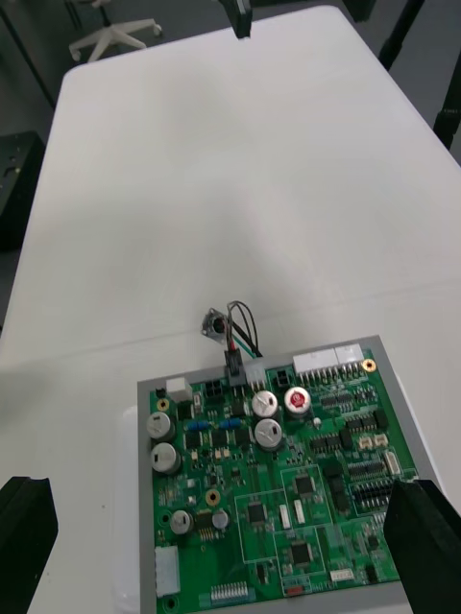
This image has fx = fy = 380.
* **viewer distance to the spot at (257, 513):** 24 cm.
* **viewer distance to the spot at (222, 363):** 46 cm.
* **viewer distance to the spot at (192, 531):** 24 cm.
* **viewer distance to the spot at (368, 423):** 25 cm.
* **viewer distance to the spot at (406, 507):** 9 cm.
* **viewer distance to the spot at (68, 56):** 288 cm.
